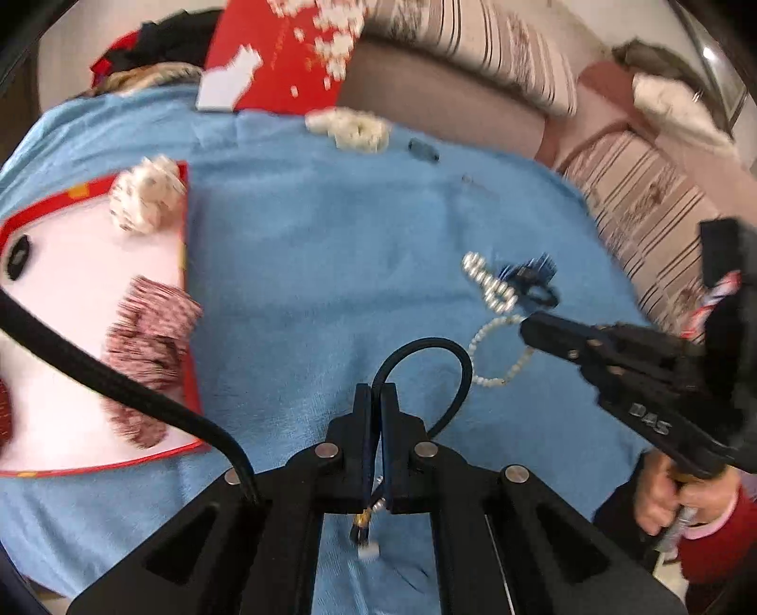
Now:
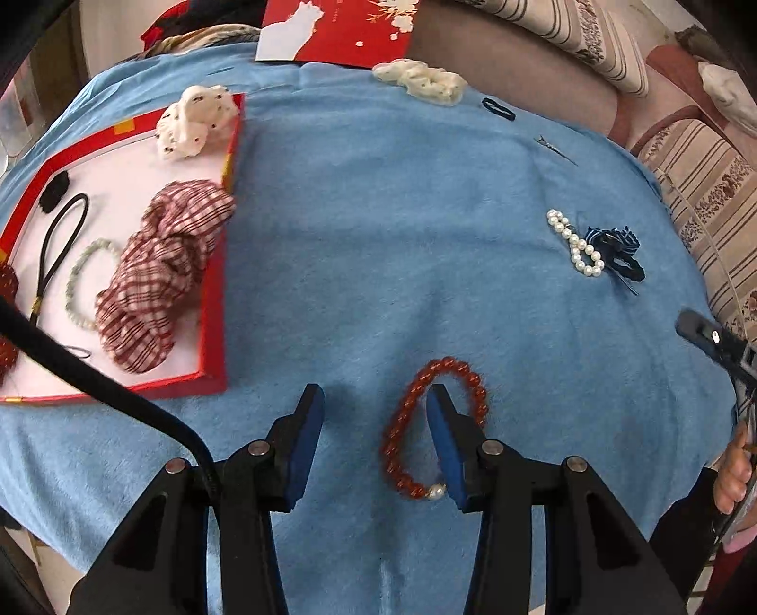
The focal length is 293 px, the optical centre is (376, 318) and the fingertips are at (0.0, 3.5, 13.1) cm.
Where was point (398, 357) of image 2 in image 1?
[335, 409]
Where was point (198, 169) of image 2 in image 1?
[153, 247]
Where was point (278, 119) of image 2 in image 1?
[218, 186]
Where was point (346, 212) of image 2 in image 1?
[283, 285]
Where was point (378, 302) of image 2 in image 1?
[314, 367]
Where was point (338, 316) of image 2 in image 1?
[283, 382]
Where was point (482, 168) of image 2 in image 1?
[404, 223]
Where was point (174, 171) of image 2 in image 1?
[132, 248]
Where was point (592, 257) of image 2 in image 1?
[505, 294]
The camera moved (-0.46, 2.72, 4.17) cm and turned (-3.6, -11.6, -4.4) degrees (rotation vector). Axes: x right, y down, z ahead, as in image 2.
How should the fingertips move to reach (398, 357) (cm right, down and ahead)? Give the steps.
In image 1: (335, 409)
Lens distortion: too large to triangulate
Estimated depth ~ 14.0 cm
Right of the camera = (x - centre x) * depth / focal length = (398 - 376) * 14.0 / 293 = 1.1 cm
Down from the camera = (y - centre y) * depth / focal length = (357 - 318) * 14.0 / 293 = 1.9 cm
Offset = (right, down, depth) - fingertips = (1.1, 1.9, 14.0) - (0.0, 3.5, 13.1) = (1.1, -1.6, 0.9) cm
Between the fingers? maybe
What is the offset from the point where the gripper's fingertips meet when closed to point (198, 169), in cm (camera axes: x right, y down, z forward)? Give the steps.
In image 1: (153, 247)
Lens distortion: too large to triangulate
Estimated depth ~ 16.4 cm
Right of the camera ~ -13.0 cm
Down from the camera ~ -10.9 cm
Offset = (right, down, depth) - fingertips = (-13.0, -10.9, 16.4) - (0.0, 3.5, 13.1) = (-13.0, -14.4, 3.3) cm
Between the fingers? no
